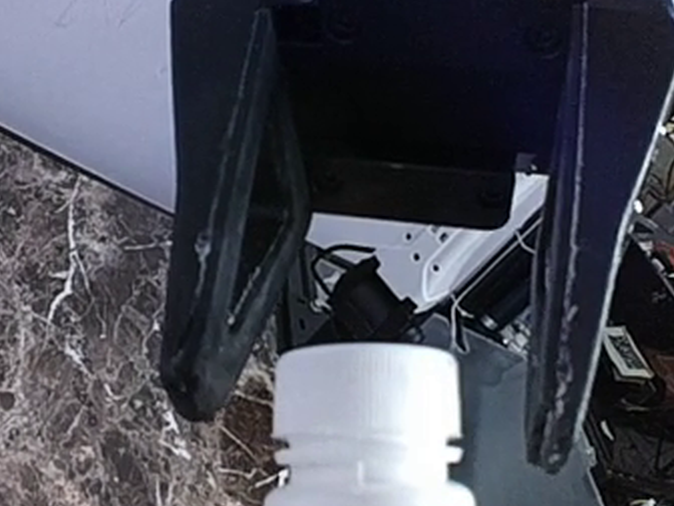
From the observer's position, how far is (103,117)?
71.1 cm

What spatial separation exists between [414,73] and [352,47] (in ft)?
0.046

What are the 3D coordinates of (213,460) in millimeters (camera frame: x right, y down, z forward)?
(-97, 164, 522)

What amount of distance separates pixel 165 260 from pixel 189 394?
1.876ft

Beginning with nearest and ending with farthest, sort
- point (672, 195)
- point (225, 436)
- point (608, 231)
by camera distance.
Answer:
point (608, 231)
point (225, 436)
point (672, 195)

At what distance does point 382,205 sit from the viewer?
0.168 m

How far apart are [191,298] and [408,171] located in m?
0.073

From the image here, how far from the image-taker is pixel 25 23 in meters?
0.631

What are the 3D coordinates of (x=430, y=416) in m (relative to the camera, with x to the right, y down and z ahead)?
(0.011, 0.020, 0.083)

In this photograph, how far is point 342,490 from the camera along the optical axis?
0.079 meters

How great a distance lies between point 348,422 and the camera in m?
0.081

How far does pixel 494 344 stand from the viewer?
0.972 meters

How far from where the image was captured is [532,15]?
0.122m

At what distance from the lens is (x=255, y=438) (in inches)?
22.27

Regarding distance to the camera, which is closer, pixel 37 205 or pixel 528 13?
pixel 528 13

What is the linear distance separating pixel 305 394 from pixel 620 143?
0.065m

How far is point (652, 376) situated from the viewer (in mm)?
3145

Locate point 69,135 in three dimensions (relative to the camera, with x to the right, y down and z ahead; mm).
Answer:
(-298, -127, 718)

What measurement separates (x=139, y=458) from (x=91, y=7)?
0.437 meters

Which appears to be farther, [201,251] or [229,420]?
[229,420]

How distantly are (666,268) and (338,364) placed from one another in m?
4.076

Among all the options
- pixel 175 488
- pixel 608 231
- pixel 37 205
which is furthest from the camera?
pixel 37 205

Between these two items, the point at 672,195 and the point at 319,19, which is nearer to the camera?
the point at 319,19
